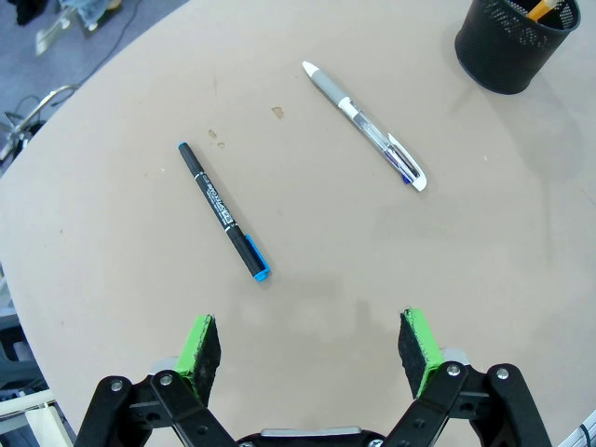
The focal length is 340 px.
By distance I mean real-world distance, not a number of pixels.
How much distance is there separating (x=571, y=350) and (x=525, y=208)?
133 millimetres

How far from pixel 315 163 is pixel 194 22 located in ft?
0.680

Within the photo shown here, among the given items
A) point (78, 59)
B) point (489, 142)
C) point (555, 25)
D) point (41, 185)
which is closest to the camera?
point (555, 25)

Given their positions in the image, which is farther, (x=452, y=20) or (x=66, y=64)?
(x=66, y=64)

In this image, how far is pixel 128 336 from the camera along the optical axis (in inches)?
10.40

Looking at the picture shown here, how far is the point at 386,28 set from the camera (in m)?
0.264

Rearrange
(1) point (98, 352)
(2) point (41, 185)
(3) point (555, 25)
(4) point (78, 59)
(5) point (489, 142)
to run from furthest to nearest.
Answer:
1. (4) point (78, 59)
2. (2) point (41, 185)
3. (1) point (98, 352)
4. (5) point (489, 142)
5. (3) point (555, 25)

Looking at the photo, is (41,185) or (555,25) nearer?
(555,25)

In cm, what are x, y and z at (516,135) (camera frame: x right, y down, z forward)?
(18.4, -7.8, 23.5)

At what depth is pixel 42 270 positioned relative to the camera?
0.289m

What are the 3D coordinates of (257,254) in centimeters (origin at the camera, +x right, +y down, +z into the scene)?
(-3.0, 2.0, 25.1)

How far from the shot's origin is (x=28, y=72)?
1.489m

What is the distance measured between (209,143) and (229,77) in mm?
66

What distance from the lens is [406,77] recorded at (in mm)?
256

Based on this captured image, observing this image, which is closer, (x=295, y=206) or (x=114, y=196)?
(x=295, y=206)

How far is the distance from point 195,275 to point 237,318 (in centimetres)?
4.9

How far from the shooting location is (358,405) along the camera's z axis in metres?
0.229

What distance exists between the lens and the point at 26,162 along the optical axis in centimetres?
31.1

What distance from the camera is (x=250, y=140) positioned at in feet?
0.883

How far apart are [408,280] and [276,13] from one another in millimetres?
271

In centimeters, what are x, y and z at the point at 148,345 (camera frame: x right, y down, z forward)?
(-12.8, 10.1, 26.0)

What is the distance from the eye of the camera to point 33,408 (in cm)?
76.1

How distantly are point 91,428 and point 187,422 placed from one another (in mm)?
28
